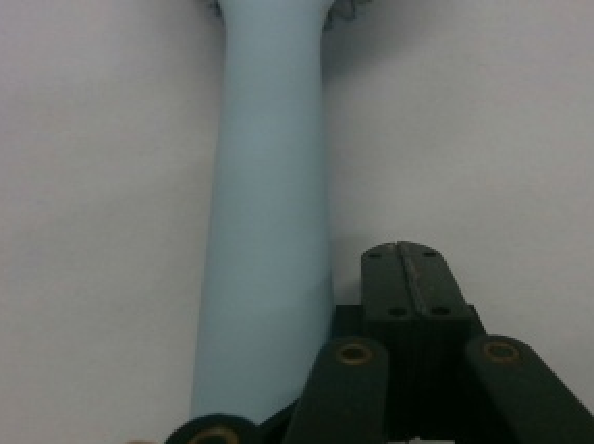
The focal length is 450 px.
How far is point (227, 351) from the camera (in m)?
0.074
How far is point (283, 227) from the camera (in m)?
0.080
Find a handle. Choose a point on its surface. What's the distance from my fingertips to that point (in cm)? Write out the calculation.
Where the fingertips would meet: pixel (399, 279), depth ≈ 11.4 cm
Handle: pixel (268, 239), depth ≈ 7.9 cm
Forward = object depth − fingertip depth = 7.9 − 11.4 = -3.5 cm
Right of the fingertips ≈ -2.6 cm
Down from the fingertips ≈ -0.9 cm
Distance = √(forward² + right² + down²) = √((-3.5)² + (-2.6)² + (-0.9)²) = 4.5 cm
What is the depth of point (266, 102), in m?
0.084
